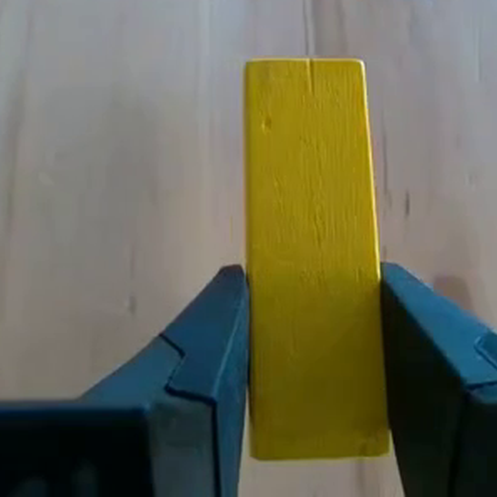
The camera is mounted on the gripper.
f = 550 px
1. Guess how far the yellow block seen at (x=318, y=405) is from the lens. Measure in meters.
0.089 meters.
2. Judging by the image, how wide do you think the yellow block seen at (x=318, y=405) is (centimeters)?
2.3 centimeters.
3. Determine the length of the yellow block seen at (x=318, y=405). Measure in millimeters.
71 millimeters.
